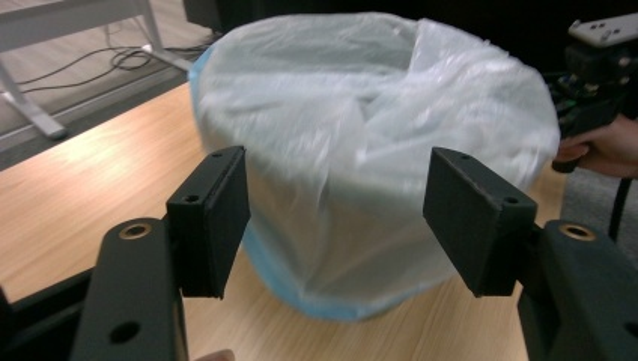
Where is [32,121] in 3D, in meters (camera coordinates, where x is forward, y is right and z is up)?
(1.427, -1.263, 0.262)

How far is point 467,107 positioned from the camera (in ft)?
0.61

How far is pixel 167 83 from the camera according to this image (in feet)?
5.84

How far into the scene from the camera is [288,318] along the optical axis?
0.967 ft

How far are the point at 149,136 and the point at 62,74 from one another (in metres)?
1.83

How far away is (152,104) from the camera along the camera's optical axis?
0.53 m

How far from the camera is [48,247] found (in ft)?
1.09

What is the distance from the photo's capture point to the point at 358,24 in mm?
268

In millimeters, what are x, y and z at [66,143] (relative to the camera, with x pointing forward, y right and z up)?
(449, -349, 51)

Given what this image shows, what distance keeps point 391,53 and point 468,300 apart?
0.788ft

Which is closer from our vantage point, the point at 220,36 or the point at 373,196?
the point at 373,196

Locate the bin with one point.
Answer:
(361,136)

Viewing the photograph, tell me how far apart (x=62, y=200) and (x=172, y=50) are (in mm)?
1990

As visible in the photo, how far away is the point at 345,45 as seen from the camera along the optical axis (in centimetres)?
25.7

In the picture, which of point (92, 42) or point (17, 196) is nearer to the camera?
point (17, 196)

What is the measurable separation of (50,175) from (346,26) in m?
0.40

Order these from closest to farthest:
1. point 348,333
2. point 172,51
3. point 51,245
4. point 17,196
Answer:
point 348,333 < point 51,245 < point 17,196 < point 172,51

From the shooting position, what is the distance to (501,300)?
315 millimetres
